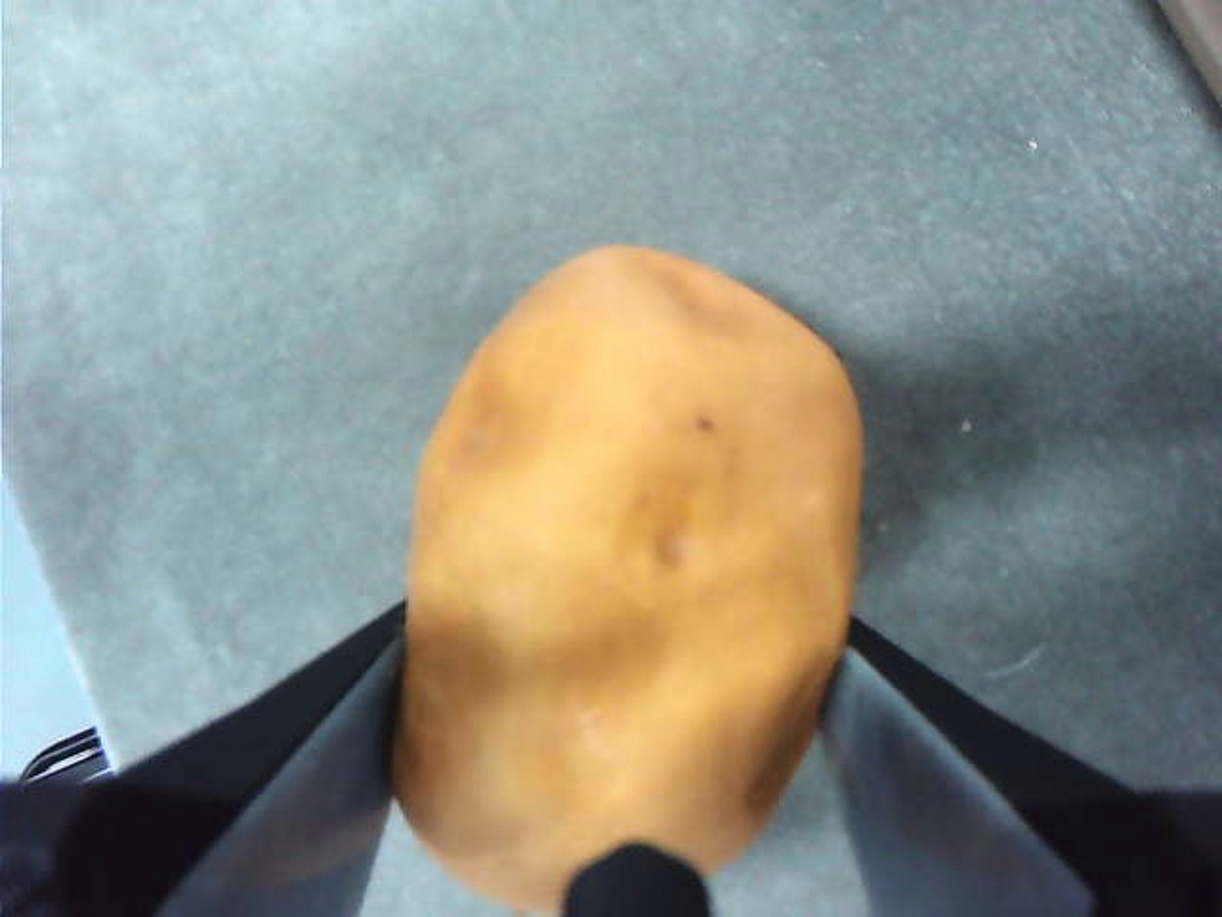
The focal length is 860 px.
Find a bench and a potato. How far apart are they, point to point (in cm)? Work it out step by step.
Bench: at (230, 230), depth ≈ 16.4 cm
Potato: at (631, 572), depth ≈ 9.2 cm
Difference in the image plane ≈ 9.4 cm
Depth difference = 16.4 − 9.2 = 7.2 cm
Distance = √(difference in the image plane² + depth difference²) = √(9.4² + 7.2²) = 11.8 cm
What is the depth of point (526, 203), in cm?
15.4
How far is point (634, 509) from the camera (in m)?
0.093
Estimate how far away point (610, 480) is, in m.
0.093
